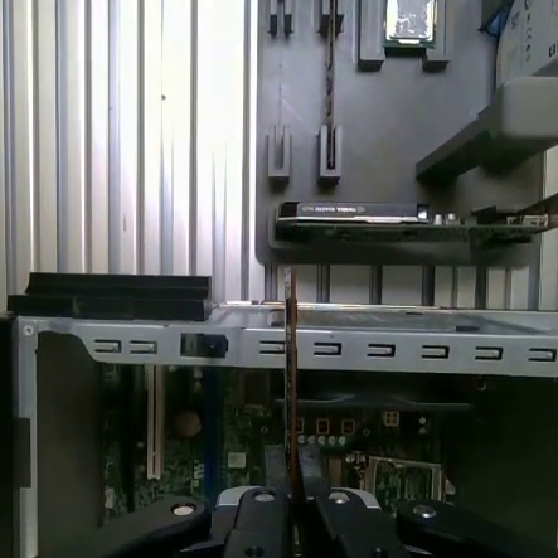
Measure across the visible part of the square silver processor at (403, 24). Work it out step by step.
True size ≈ 3.4 cm
Edges: (384, 24), (433, 24)
Size in pixels = 433 - 384 = 49 px
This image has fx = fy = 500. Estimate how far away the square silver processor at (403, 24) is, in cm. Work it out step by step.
Distance = focal length × true size / size in pixels = 500 × 3.4 / 49 = 34.7 cm
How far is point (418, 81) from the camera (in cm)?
35.6
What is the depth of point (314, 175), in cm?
36.1
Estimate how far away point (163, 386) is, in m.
0.359
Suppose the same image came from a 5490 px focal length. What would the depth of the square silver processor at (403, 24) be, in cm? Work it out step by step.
Distance = focal length × true size / size in pixels = 5490 × 3.4 / 49 = 380.9 cm
